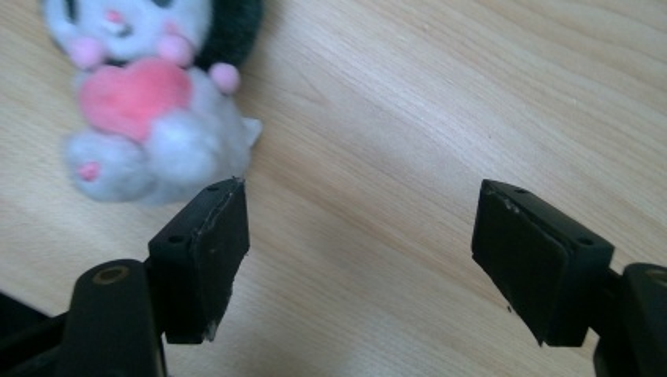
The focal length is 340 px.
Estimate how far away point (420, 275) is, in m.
0.155
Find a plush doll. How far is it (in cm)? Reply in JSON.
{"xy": [156, 51], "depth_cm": 10.2}
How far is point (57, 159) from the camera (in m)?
0.140
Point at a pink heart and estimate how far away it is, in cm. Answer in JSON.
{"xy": [128, 95], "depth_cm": 9.6}
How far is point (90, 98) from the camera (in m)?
0.096
